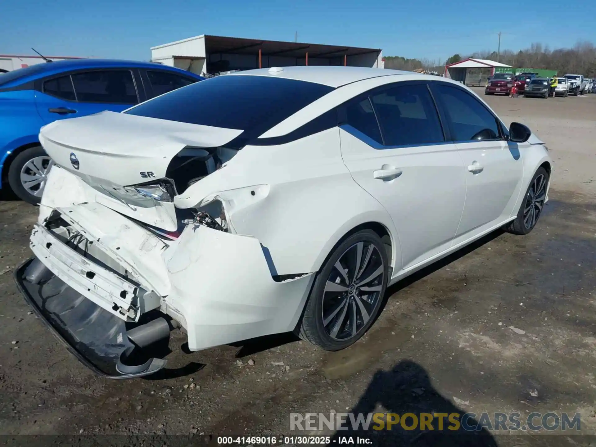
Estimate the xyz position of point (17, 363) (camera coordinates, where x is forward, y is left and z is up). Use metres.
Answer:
(2.76, 1.69, -0.84)

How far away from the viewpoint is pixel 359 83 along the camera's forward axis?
2.97m

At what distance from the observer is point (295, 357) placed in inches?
114

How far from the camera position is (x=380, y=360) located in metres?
2.88

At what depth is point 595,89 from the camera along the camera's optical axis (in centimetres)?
4897

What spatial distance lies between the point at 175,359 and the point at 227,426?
0.67 m

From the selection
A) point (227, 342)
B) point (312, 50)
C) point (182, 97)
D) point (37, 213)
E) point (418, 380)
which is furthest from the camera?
point (312, 50)

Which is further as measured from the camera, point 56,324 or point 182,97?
point 182,97

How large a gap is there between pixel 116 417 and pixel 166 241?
0.94 metres

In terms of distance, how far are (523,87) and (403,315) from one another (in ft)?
123

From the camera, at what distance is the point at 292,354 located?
294 centimetres

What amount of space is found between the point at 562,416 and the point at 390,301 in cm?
142

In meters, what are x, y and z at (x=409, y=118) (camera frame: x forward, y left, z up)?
(3.30, -0.80, 0.76)

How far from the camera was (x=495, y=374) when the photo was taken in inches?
110

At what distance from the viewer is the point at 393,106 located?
316 centimetres

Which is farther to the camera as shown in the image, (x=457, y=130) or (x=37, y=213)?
(x=37, y=213)

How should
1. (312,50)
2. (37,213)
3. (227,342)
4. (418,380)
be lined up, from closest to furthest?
(227,342) → (418,380) → (37,213) → (312,50)

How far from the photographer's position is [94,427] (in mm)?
2303

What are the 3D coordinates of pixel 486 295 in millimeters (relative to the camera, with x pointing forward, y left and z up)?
(3795, -1562, -598)

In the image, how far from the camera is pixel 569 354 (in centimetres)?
301

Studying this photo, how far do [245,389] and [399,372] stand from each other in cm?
93

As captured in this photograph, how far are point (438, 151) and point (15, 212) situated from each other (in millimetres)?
4805

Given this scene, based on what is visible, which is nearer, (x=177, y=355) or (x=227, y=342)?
(x=227, y=342)
